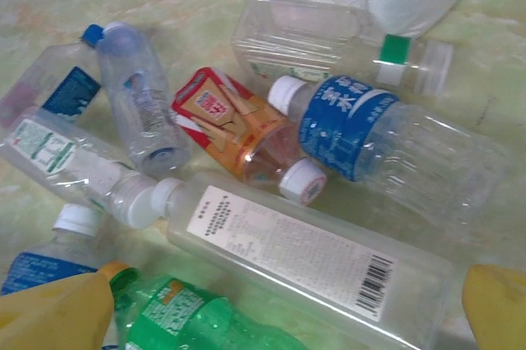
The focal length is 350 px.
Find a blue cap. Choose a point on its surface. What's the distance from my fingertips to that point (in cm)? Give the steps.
Where the fingertips would meet: at (286, 286), depth ≈ 9.3 cm
Blue cap: at (92, 35), depth ≈ 37.6 cm
Forward = object depth − fingertip depth = 37.6 − 9.3 = 28.3 cm
Right of the fingertips ≈ -20.3 cm
Down from the fingertips ≈ -15.8 cm
Distance = √(forward² + right² + down²) = √(28.3² + (-20.3)² + (-15.8)²) = 38.2 cm
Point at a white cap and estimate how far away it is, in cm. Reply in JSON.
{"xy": [287, 94], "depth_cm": 26.0}
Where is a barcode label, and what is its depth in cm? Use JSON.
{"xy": [295, 257], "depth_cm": 19.7}
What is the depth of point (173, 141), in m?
0.286
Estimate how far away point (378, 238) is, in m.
0.195
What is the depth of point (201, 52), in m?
0.371
